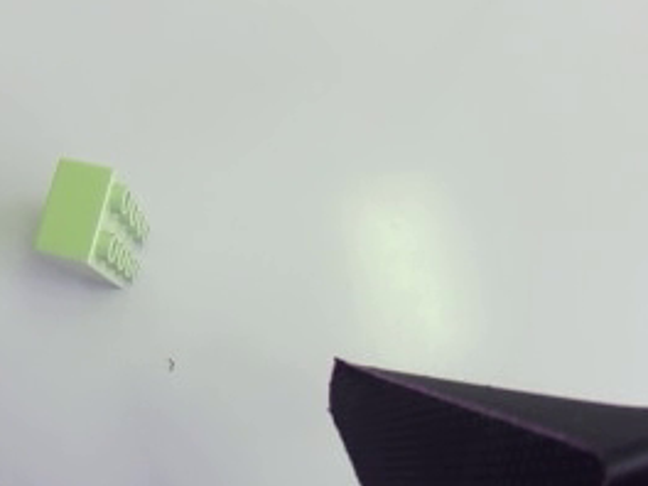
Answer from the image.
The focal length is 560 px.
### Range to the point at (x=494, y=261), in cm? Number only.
24.4

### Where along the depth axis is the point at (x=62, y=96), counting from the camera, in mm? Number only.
225

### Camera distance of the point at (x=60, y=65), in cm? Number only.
22.8

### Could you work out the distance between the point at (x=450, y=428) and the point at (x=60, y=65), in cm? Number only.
23.0

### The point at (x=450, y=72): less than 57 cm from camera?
Yes

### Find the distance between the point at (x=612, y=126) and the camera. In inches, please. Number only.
10.8

